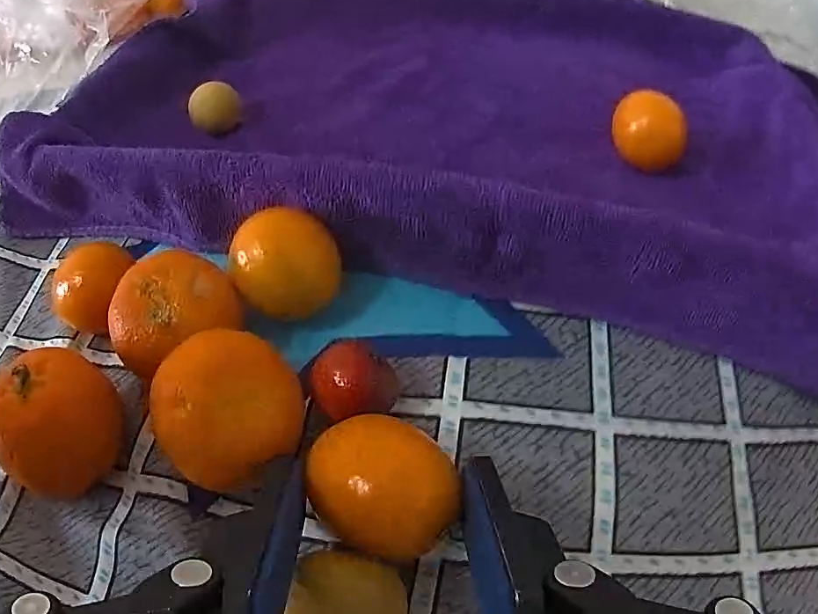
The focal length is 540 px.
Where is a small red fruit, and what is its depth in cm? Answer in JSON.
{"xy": [350, 383], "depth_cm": 13.1}
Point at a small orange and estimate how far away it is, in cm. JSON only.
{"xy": [174, 296], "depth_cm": 13.9}
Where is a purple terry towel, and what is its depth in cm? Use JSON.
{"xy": [438, 113], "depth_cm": 22.1}
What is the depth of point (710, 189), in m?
0.184
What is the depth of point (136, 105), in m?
0.228
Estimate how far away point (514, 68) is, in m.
0.245
